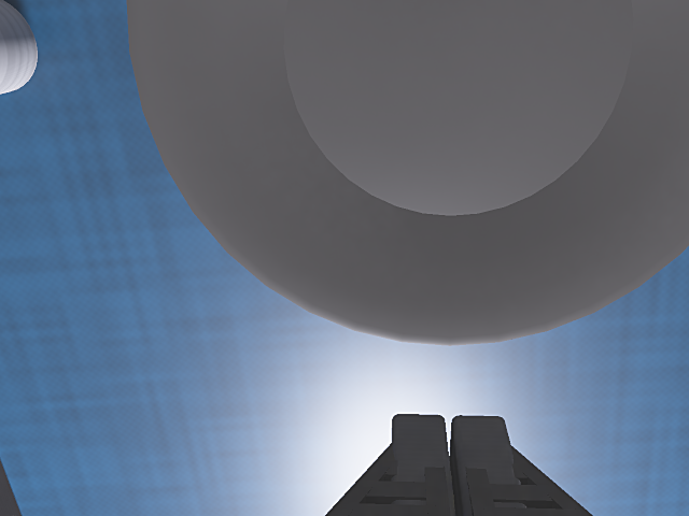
From the lens, the plate near column 459, row 145 is about 181 mm away.
From the lens, the point at column 181, row 385 is about 221 mm away.
In this image, the depth of the point at column 399, row 248 is roughly 188 mm.
The point at column 145, row 329 sits 214 mm from the camera.
The depth of the point at column 601, row 131 is 176 mm.
The scene depth at the point at column 85, row 246 is 204 mm.
